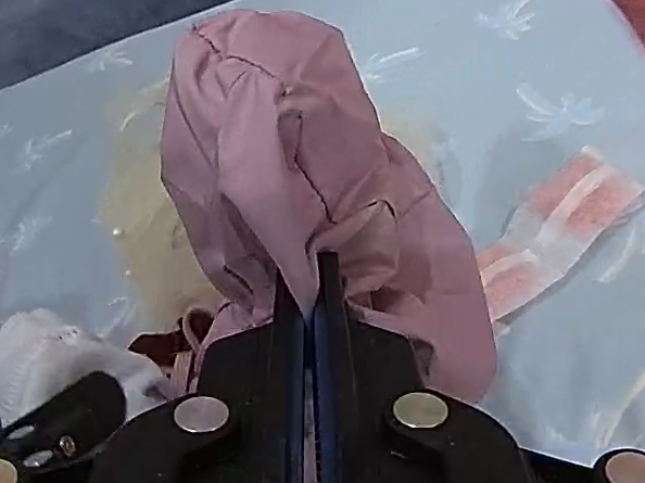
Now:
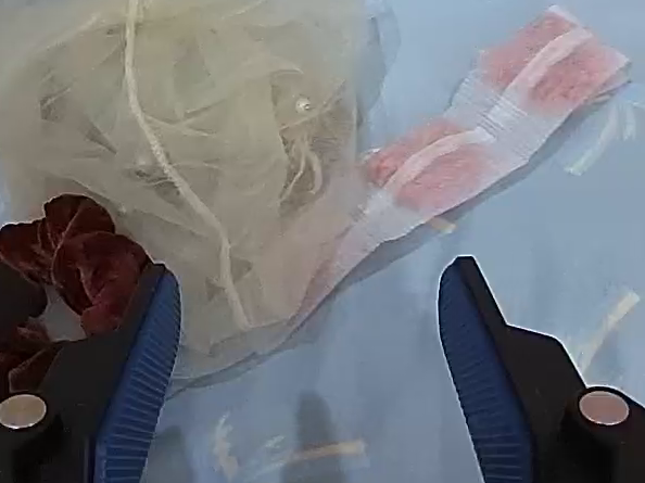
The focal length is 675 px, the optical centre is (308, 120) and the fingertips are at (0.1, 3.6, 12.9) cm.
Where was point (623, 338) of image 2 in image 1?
[642, 405]
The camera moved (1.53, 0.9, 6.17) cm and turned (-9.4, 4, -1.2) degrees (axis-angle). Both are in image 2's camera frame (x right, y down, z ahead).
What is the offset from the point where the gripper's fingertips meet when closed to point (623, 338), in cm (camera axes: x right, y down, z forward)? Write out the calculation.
Match in image 1: (642, 405)
Lens distortion: too large to triangulate
Estimated depth ~ 17.3 cm
Right of the camera ~ 9.1 cm
Down from the camera ~ 6.3 cm
From the fingertips = (right, down, depth) - fingertips = (9.1, 6.3, 17.3) - (0.1, 3.6, 12.9) = (9.0, 2.7, 4.4) cm
Between the fingers? no
